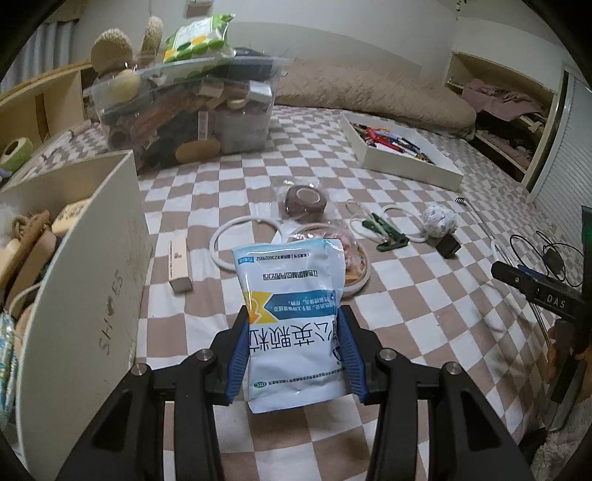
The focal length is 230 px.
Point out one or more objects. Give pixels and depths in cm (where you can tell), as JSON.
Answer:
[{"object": "white shoe box", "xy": [89, 266]}, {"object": "brown tape roll", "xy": [305, 198], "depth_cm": 26.6}, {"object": "clear bin", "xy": [192, 118]}, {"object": "small carton", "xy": [180, 265], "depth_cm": 18.6}]

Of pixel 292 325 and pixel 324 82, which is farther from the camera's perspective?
pixel 324 82

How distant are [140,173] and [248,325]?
1.316ft

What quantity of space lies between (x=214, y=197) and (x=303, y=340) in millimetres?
249

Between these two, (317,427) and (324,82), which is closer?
(317,427)

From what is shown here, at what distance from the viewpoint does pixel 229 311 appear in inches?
7.10

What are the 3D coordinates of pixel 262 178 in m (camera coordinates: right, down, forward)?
(-0.048, -0.115, 0.335)

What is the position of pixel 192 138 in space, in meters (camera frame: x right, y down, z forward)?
(-0.186, -0.211, 0.348)

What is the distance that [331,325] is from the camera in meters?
0.110

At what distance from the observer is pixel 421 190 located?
0.401 meters

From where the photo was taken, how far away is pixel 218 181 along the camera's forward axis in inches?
12.81

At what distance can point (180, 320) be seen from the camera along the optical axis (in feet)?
0.553

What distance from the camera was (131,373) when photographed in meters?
0.059

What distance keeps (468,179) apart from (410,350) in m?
0.646

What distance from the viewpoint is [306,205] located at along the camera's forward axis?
0.257 meters

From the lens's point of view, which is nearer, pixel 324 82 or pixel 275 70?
pixel 275 70

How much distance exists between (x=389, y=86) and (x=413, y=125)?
22.2 cm

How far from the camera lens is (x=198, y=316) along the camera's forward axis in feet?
0.569
